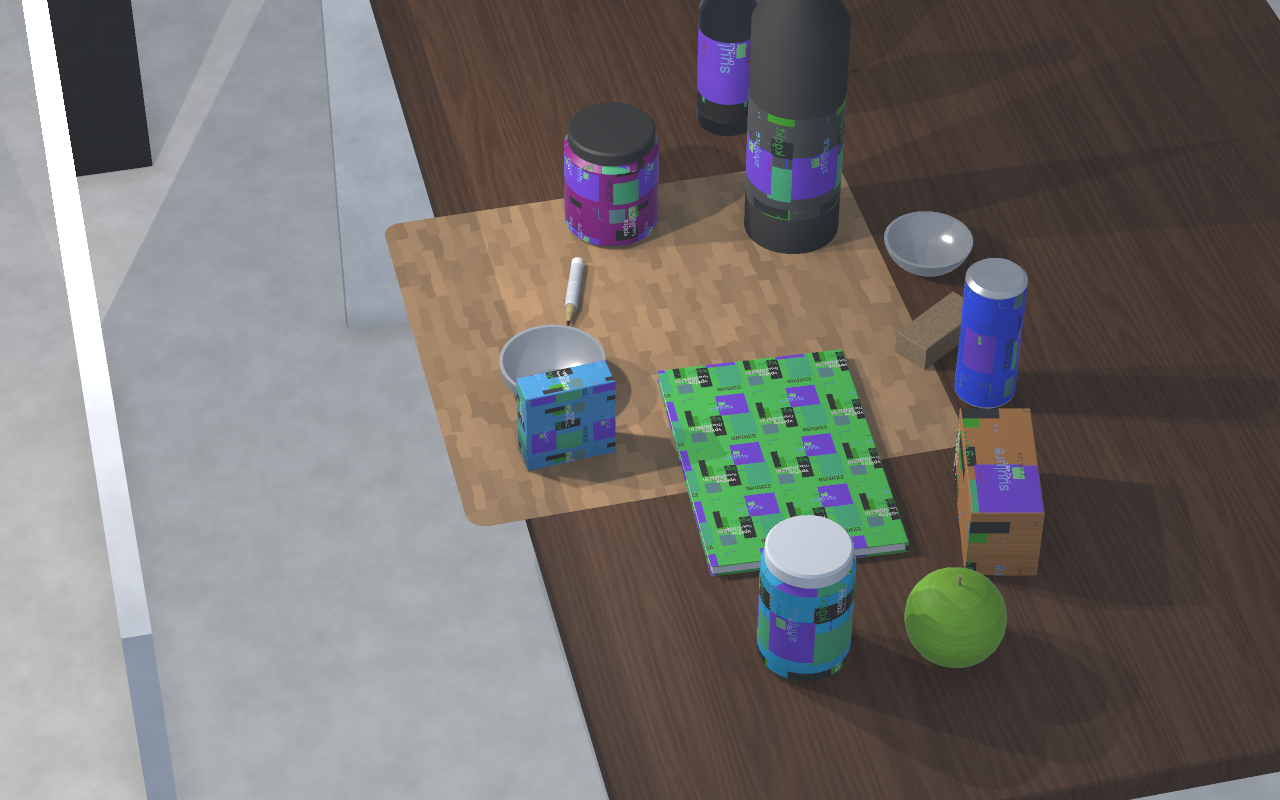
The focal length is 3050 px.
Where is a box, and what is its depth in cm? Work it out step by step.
Pixel: (931, 332)
Opposite edges: (903, 356), (961, 313)
Size in the image = sqrt((961 - 903)^2 + (356 - 313)^2) = 72 px
True size ≈ 6.8 cm
Distance from the camera = focal length * true size / size in the image = 3050 * 6.8 / 72 = 288.1 cm
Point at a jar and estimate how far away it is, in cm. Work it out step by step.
Pixel: (806, 598)
Opposite edges: (802, 680), (810, 515)
Size in the image = sqrt((810 - 802)^2 + (680 - 515)^2) = 165 px
True size ≈ 13.4 cm
Distance from the camera = focal length * true size / size in the image = 3050 * 13.4 / 165 = 247.7 cm
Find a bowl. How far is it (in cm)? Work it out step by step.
Pixel: (928, 243)
Opposite edges: (885, 244), (972, 244)
Size in the image = 972 - 885 = 87 px
True size ≈ 8.0 cm
Distance from the camera = focal length * true size / size in the image = 3050 * 8.0 / 87 = 280.5 cm
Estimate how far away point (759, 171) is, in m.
2.767
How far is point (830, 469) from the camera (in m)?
2.586
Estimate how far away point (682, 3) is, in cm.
310.7
